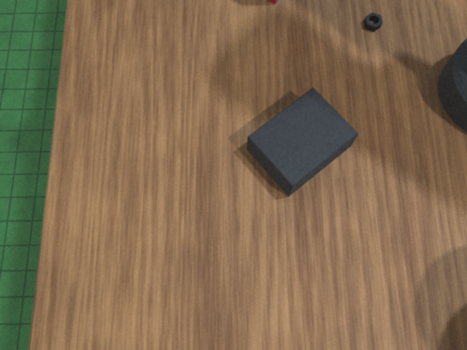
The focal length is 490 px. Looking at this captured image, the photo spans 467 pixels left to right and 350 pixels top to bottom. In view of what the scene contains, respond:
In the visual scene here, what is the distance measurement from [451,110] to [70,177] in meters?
0.29

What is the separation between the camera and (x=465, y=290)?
13.42 inches

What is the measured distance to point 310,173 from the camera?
13.63 inches

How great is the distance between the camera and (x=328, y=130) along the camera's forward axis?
352 millimetres

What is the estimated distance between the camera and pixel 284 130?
13.83 inches

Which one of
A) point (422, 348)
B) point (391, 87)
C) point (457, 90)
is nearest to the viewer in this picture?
point (422, 348)

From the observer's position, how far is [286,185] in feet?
1.14

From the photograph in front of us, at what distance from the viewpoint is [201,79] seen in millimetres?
393

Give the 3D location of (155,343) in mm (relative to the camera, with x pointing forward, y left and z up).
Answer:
(329, 52, -113)

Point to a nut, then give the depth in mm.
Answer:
[373,18], 409 mm

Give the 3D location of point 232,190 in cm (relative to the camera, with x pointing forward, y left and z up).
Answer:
(36.3, 0.1, -1.2)

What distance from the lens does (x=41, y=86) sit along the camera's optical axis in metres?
1.12

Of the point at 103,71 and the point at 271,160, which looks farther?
the point at 103,71

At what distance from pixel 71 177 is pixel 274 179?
0.495 feet

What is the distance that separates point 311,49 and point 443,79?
10.4 centimetres

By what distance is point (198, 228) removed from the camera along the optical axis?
35.4 centimetres

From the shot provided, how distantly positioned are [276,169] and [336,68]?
111 mm
